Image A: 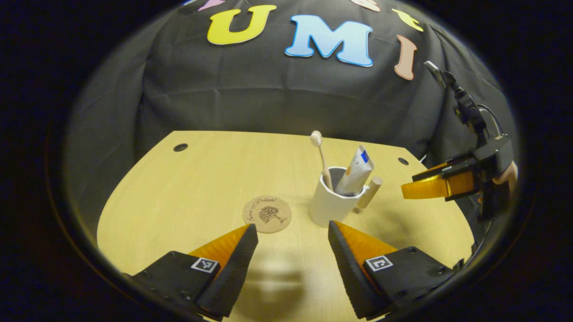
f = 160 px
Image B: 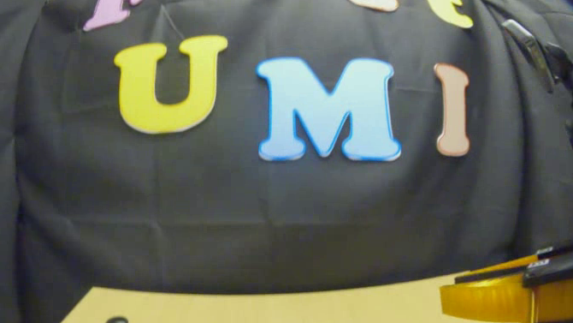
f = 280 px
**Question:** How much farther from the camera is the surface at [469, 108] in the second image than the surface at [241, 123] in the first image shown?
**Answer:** 123 mm

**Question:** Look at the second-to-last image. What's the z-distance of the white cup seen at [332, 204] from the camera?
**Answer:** 238 mm

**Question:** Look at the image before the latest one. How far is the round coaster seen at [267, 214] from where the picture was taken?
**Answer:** 302 mm

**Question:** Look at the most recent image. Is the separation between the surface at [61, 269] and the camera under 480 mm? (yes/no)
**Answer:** no

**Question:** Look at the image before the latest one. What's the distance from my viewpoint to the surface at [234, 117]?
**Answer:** 663 mm

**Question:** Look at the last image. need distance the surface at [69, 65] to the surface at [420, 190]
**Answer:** 1244 mm

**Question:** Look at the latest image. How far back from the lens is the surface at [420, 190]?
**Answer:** 781 mm

